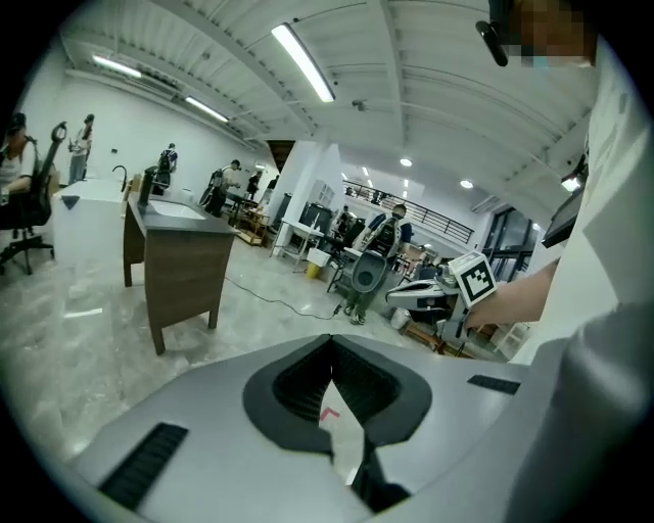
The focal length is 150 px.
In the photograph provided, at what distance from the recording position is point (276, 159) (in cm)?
409.5

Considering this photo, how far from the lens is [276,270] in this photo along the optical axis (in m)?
2.35

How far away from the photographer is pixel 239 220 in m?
3.13

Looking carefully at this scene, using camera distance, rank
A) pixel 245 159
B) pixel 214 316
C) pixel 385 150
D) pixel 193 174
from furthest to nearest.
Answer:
pixel 245 159 > pixel 193 174 > pixel 385 150 > pixel 214 316

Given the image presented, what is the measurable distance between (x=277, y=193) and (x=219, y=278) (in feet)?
9.94

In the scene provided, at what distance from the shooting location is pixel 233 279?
159.2 cm

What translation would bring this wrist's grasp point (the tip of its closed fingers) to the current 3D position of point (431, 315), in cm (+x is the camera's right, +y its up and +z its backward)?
(19.0, -4.9, -14.4)

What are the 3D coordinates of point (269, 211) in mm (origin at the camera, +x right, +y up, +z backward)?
(-1330, 1127, -3302)

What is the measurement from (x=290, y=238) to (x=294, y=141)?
8.226 feet

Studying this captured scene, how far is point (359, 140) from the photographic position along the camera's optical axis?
2.52 meters

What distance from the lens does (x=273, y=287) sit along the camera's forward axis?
72.30 inches

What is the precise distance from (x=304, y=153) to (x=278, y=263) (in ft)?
8.76

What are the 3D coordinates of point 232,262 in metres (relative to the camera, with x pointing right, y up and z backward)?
(-1.323, -0.008, -1.951)

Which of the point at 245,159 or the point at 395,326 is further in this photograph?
the point at 245,159

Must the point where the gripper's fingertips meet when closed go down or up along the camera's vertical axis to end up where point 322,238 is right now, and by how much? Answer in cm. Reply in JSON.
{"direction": "up", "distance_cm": 49.3}

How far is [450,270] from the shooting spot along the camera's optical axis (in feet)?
0.78

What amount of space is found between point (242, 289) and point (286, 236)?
1586mm

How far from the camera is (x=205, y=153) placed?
300.8 centimetres

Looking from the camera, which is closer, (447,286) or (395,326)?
(447,286)

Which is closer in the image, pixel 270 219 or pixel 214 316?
pixel 214 316

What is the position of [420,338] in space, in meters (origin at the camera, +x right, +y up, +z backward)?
(1.384, -1.158, -1.971)

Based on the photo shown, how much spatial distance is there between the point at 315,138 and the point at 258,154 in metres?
2.74

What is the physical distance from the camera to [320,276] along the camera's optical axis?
9.199 feet

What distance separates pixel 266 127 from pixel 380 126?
9.675ft

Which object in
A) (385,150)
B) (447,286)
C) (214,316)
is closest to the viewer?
(447,286)

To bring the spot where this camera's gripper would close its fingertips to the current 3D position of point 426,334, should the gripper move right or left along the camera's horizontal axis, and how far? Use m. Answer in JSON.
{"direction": "right", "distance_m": 1.443}

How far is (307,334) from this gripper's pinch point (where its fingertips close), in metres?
1.38
